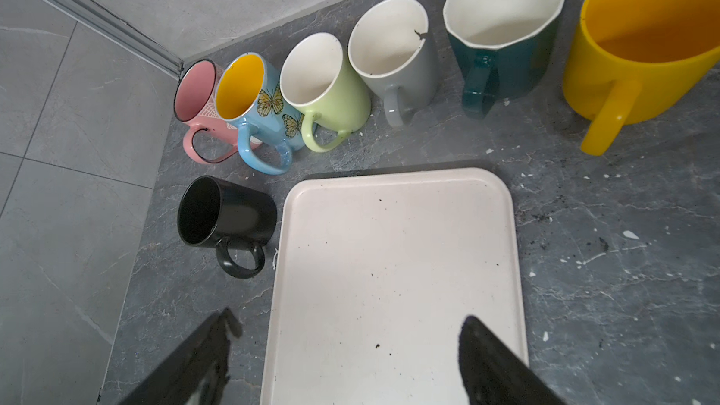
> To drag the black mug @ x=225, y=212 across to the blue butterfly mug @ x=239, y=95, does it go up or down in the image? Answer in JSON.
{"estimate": "up"}
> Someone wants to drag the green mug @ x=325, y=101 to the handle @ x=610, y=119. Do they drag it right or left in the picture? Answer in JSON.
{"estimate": "right"}
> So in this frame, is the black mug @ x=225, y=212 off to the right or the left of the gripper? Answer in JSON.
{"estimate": "left"}
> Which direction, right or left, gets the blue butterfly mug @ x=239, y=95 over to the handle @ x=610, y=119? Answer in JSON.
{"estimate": "right"}
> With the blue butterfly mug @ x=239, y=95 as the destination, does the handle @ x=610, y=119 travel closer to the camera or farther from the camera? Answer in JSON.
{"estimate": "farther"}
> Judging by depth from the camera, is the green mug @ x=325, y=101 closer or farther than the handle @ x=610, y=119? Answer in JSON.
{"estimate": "farther"}
